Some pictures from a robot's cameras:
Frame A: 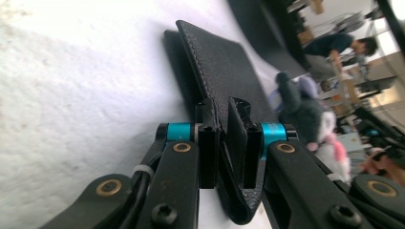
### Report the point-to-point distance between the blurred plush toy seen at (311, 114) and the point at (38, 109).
229 mm

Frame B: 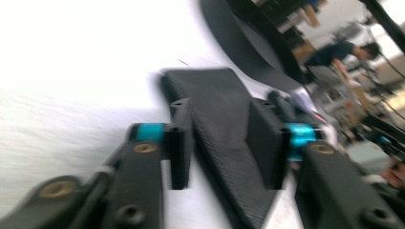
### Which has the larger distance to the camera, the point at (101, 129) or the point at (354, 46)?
the point at (354, 46)

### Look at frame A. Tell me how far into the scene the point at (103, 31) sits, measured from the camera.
89 mm

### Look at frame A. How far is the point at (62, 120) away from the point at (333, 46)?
3454 mm

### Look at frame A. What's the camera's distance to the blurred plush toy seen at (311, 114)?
221 mm

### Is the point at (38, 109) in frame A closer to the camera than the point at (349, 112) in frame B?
yes

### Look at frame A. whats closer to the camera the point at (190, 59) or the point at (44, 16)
the point at (44, 16)

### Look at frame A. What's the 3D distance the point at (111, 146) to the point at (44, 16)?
51 mm

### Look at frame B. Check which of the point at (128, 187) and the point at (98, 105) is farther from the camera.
the point at (98, 105)

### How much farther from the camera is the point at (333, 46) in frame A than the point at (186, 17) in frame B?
2624 mm

